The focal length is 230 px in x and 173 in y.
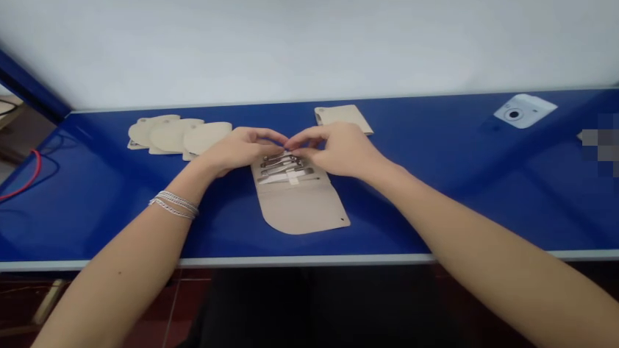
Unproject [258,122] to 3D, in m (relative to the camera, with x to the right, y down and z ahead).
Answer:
(-0.109, -0.142, 0.481)

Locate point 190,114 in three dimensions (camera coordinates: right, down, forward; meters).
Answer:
(-0.253, -0.169, 0.467)

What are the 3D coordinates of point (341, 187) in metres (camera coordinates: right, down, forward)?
(0.040, 0.025, 0.317)

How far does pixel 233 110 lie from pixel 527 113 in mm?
493

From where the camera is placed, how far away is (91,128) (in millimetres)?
452

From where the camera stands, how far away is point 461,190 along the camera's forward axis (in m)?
0.633

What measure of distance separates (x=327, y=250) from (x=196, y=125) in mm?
336

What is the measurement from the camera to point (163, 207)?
0.220 metres

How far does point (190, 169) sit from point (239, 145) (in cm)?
7.0

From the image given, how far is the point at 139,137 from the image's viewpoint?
35.5 cm

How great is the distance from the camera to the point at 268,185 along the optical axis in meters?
0.316

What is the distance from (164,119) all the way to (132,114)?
0.140 metres

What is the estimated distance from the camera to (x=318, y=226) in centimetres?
27.7

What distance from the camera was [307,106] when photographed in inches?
19.18

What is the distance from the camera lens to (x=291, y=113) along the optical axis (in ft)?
1.588

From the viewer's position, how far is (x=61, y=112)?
0.402 m
